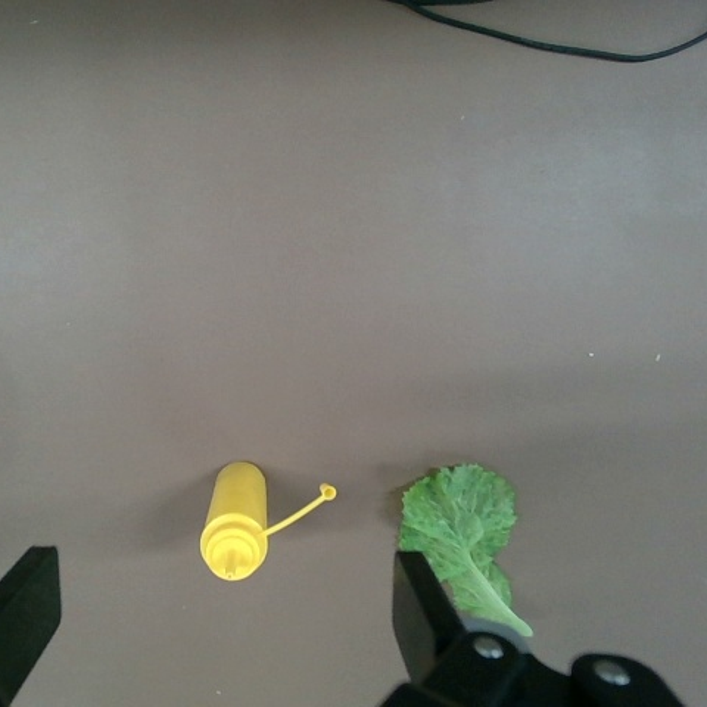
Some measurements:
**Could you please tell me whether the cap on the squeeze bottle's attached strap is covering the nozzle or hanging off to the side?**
The cap is off the nozzle, sticking out to the side on its strap.

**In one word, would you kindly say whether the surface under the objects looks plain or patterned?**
Plain

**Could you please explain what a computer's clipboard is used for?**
A clipboard temporarily holds copied or cut data so that it can be pasted elsewhere.

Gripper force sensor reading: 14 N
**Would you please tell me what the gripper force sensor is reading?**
The gripper force sensor is reading 14 N.

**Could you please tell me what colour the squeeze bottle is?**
The squeeze bottle is yellow.

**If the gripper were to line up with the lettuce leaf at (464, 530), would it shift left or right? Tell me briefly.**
Looks like right.

